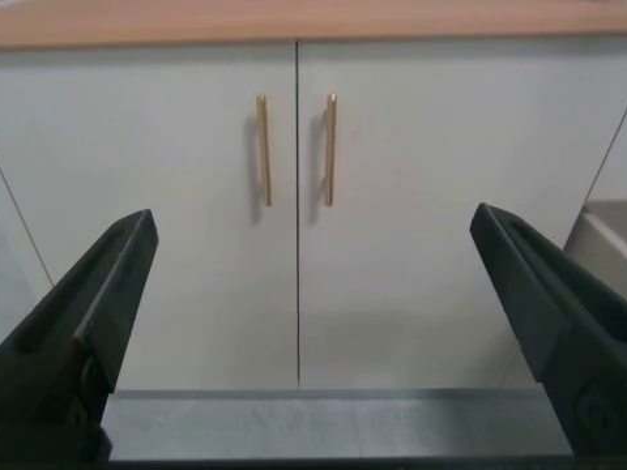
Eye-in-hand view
(1) Let me know the depth of the surface at (59, 38).
Options: 208 mm | 445 mm | 952 mm
Solution: 445 mm
(2) Is the surface at (289, 210) nearer the camera than the surface at (349, 367), or is it the reverse?
Options: the surface at (349, 367) | the surface at (289, 210)
Solution: the surface at (289, 210)
(3) Depth estimate for the surface at (610, 247), please.
Options: 350 mm | 599 mm | 120 mm | 205 mm
Solution: 599 mm
(4) camera to the surface at (97, 98) distance pls
Options: 489 mm | 783 mm | 305 mm | 191 mm
Solution: 489 mm
